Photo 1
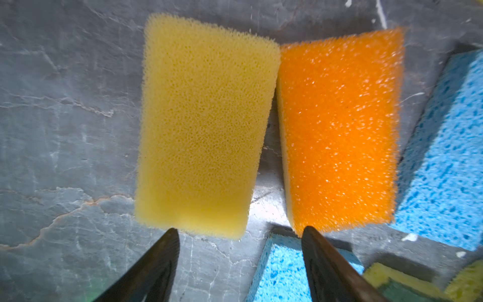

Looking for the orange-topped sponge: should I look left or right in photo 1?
Right
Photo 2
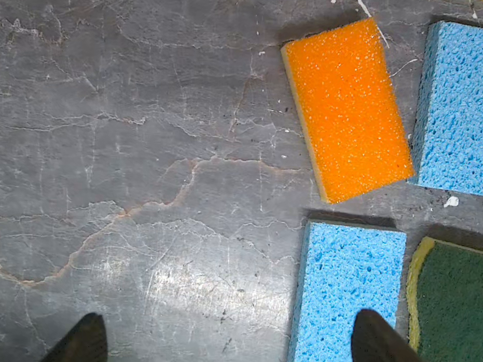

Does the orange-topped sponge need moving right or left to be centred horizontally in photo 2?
Left
